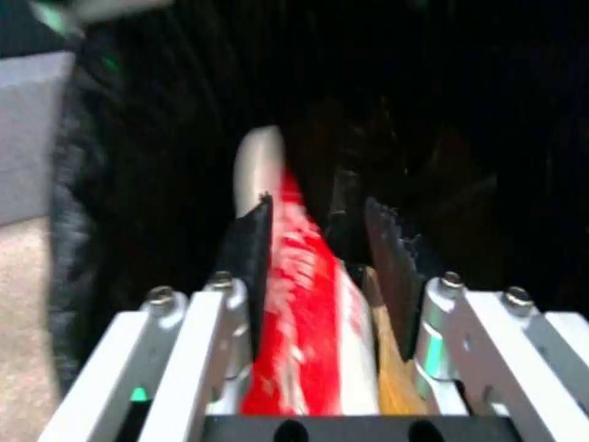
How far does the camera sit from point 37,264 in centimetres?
44.0

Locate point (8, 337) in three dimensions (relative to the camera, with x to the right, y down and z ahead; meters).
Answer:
(-0.363, 0.111, 0.376)

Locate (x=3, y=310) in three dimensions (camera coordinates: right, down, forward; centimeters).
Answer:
(-38.9, 8.9, 39.6)

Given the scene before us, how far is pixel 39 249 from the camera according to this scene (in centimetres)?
45.9

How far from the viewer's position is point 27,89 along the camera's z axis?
399 mm

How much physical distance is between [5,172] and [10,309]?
0.153 metres

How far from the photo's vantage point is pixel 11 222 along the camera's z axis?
47.3 centimetres

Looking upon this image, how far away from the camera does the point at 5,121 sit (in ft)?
1.327

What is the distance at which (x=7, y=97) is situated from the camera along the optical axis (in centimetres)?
39.3

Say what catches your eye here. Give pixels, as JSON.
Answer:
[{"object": "cup", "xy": [301, 295]}]

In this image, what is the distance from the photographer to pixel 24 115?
1.348ft

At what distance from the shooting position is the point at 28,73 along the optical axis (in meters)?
0.399
